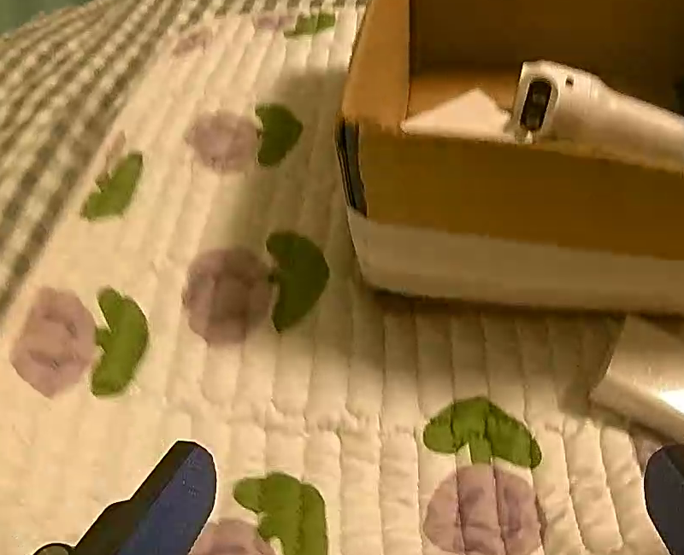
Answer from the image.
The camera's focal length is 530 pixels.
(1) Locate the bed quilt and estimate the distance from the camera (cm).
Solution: (278, 364), 21.2 cm
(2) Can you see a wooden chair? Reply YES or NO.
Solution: NO
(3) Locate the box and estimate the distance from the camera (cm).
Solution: (620, 210), 14.8 cm
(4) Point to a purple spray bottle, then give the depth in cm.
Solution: no purple spray bottle in view
